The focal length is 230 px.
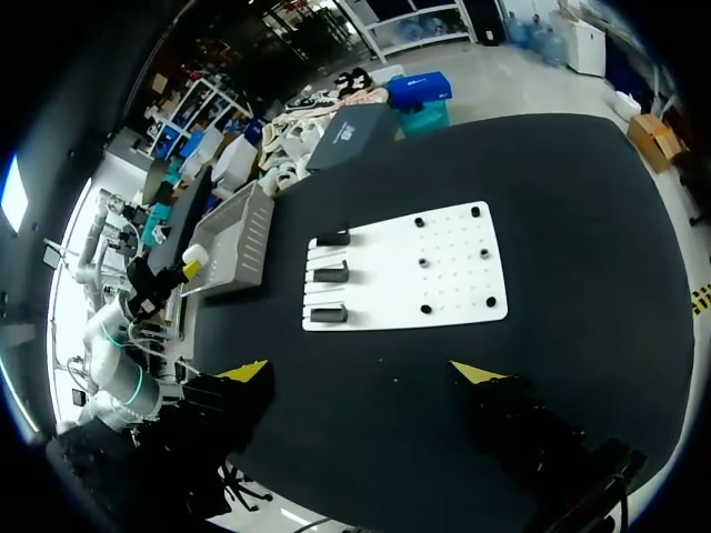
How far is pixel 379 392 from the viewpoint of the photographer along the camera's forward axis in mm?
288

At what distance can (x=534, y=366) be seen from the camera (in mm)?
203

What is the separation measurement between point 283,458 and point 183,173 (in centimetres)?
311.2

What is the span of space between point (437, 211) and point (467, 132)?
0.18 meters

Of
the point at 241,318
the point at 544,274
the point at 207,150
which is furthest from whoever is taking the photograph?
the point at 207,150

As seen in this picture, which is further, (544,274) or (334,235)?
(334,235)

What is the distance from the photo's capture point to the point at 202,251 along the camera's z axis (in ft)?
1.26

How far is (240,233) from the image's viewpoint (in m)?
0.42

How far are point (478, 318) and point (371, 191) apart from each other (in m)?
0.27

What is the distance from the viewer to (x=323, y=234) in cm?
36.5

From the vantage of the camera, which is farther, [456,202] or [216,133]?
[216,133]

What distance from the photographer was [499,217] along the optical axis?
0.27 meters

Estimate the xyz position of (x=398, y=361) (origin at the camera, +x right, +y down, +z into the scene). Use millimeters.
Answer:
(49, 107, 288)

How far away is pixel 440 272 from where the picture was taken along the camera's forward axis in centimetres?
28.5

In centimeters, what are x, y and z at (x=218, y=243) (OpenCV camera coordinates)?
(-45.2, -11.2, 64.3)

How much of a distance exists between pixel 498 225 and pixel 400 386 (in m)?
0.25

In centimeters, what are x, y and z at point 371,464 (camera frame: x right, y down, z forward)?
(1.6, 26.6, 25.8)

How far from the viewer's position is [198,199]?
1.11m

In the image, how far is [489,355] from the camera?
23.5 centimetres

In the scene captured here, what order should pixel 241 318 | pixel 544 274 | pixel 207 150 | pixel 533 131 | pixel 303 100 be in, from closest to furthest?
pixel 544 274, pixel 533 131, pixel 241 318, pixel 303 100, pixel 207 150

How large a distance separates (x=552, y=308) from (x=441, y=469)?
0.24m

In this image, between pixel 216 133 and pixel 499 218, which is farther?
pixel 216 133

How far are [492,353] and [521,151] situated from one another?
31.0 centimetres
